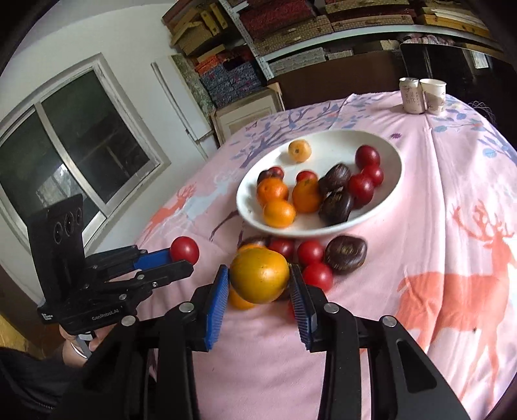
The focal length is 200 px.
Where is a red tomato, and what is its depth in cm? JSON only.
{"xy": [184, 247], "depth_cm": 17.4}
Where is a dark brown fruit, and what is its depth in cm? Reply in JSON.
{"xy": [345, 253], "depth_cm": 17.7}
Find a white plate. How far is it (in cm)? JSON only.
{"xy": [332, 148], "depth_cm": 34.0}
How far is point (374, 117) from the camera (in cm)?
39.3
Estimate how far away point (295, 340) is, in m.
0.152
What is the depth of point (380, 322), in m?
0.064
